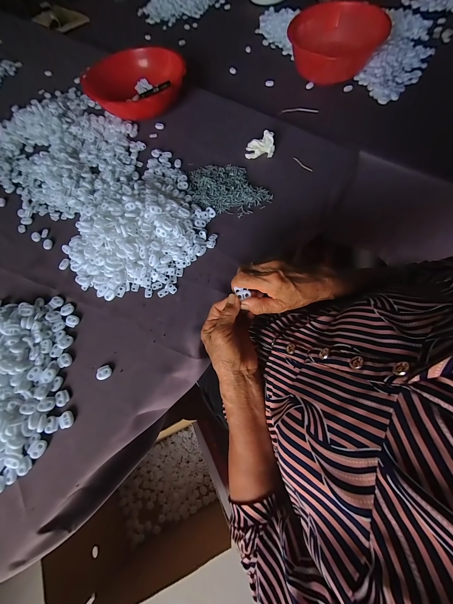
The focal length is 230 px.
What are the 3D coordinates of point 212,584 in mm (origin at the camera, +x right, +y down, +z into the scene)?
(-71, 1424, 1182)

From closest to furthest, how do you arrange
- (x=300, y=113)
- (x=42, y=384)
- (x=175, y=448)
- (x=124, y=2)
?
(x=42, y=384) → (x=300, y=113) → (x=175, y=448) → (x=124, y=2)

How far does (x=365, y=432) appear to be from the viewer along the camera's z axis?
16.5 centimetres

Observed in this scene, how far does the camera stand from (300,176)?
51.1cm

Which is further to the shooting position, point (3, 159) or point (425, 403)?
point (3, 159)

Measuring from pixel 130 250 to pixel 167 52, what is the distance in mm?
556

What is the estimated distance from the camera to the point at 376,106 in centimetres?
61.2

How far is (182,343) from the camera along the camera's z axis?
1.225ft

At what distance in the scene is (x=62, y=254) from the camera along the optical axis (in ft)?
1.474

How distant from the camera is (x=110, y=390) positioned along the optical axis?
1.157 ft

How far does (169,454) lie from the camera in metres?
0.763

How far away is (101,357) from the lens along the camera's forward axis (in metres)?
0.372

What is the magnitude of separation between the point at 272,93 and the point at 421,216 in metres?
0.540

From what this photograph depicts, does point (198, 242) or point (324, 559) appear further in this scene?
point (198, 242)

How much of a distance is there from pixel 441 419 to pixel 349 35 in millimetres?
910

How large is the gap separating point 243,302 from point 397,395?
0.610ft

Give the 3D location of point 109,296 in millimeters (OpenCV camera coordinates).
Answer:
(-203, -10, 407)

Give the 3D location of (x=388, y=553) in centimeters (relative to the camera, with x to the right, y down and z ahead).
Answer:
(8.6, 13.4, 12.5)

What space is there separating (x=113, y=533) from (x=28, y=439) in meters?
0.569

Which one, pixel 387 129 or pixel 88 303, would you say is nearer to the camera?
pixel 88 303

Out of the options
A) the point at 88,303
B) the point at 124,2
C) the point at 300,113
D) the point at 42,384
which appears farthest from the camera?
the point at 124,2

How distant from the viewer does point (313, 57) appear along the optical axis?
0.572m

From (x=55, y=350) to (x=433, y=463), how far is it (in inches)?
18.08
